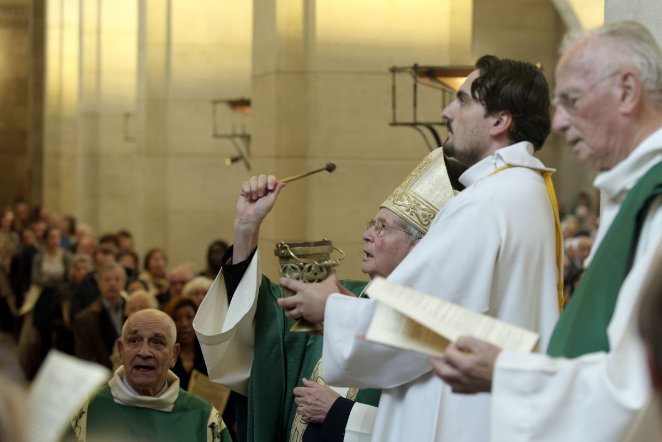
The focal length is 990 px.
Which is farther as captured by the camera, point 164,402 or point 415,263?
point 164,402

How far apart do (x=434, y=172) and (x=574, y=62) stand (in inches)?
43.8

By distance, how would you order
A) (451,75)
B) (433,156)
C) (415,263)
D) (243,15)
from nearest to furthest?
(415,263)
(433,156)
(451,75)
(243,15)

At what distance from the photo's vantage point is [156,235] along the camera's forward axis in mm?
11328

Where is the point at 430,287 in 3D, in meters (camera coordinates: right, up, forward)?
(0.25, -0.17, 2.46)

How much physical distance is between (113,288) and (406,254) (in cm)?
434

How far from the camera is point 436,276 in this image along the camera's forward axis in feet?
8.05

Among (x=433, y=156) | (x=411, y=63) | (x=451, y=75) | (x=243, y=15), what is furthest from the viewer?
(x=243, y=15)

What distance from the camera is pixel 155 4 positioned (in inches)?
440

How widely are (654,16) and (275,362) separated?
172 centimetres

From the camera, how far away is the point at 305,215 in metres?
6.90

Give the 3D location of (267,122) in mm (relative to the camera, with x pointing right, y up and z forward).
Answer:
(-441, 689, 6902)

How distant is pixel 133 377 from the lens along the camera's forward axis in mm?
4031

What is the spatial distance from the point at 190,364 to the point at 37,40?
75.6ft

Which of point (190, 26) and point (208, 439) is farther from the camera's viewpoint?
point (190, 26)

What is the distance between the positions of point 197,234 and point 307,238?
4.49 m

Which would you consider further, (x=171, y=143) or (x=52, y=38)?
(x=52, y=38)

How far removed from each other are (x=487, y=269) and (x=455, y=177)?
0.73 m

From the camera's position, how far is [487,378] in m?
1.96

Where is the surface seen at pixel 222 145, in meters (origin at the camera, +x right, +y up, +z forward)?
(-1.21, 0.84, 10.95)

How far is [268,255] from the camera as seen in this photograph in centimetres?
695

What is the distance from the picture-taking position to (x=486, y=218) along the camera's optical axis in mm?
2473

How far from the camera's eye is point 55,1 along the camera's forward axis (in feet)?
74.6
